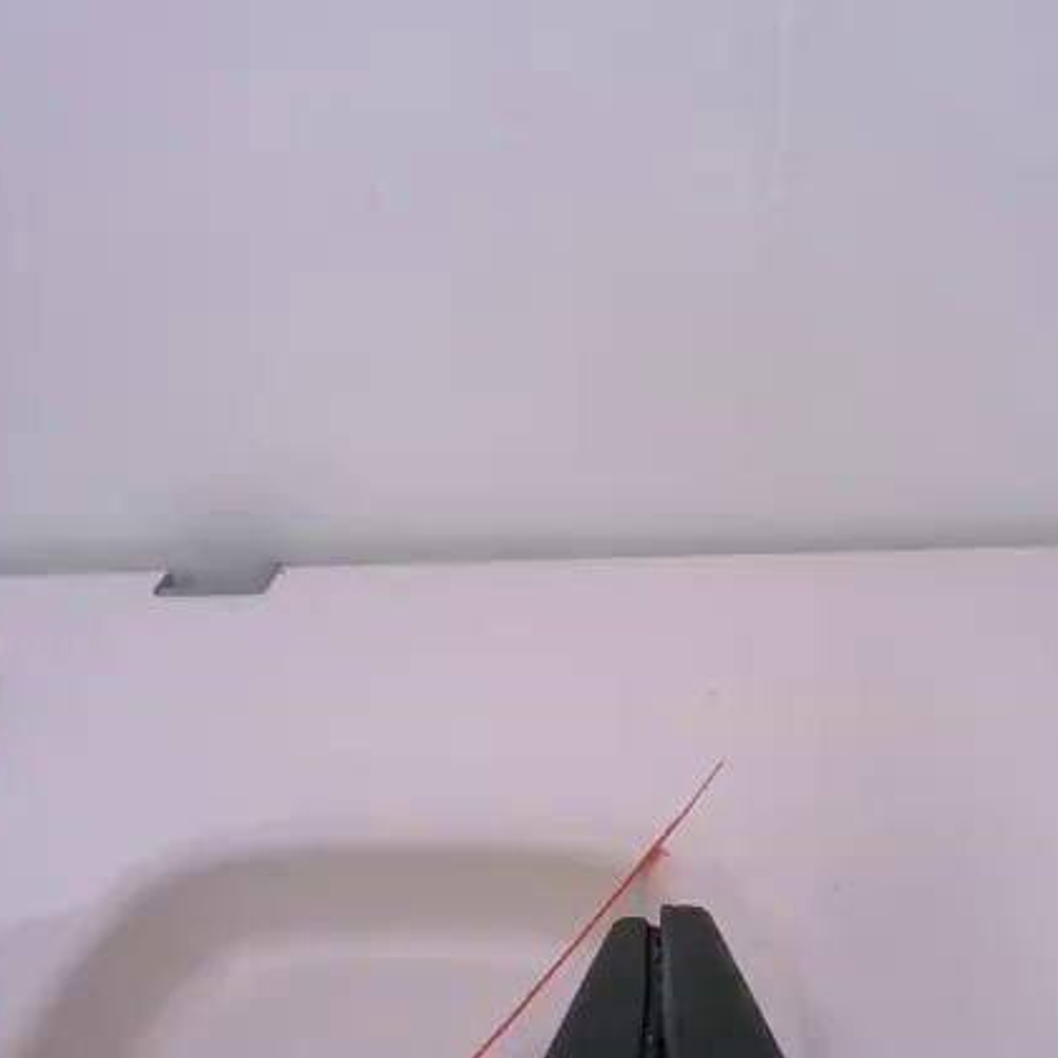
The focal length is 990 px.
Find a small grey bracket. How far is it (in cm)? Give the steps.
Position in the image: (207, 580)
Endpoints: (159, 579), (273, 579)
Size in the image = 273 - 159 = 114 px
Real size: about 6.8 cm
Distance = focal length * real size / size in the image = 990 * 6.8 / 114 = 59.1 cm
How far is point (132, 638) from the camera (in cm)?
51.1
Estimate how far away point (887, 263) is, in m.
0.518
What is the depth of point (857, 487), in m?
0.580
